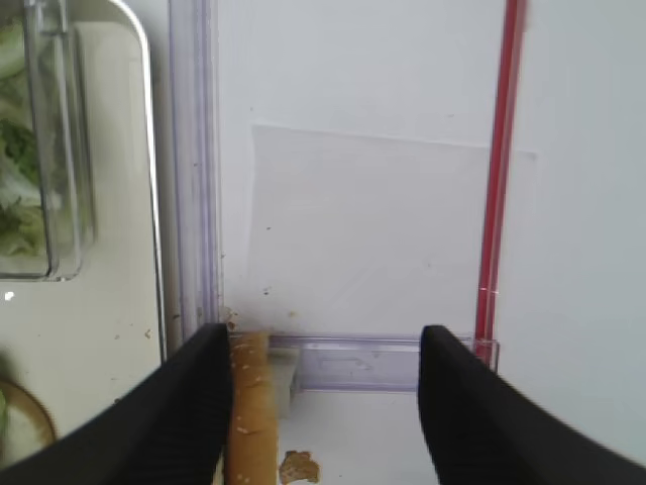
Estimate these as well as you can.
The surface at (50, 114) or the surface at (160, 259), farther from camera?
the surface at (160, 259)
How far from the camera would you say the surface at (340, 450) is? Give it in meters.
0.315 metres
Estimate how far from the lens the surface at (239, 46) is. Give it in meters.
0.265 metres
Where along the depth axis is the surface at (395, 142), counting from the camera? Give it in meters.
0.272 metres
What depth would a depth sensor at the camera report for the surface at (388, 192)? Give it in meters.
0.279 metres
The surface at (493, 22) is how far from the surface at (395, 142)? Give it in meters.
0.078 metres
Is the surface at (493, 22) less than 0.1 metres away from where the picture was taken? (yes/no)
no
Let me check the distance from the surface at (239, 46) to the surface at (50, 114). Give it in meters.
0.101 metres
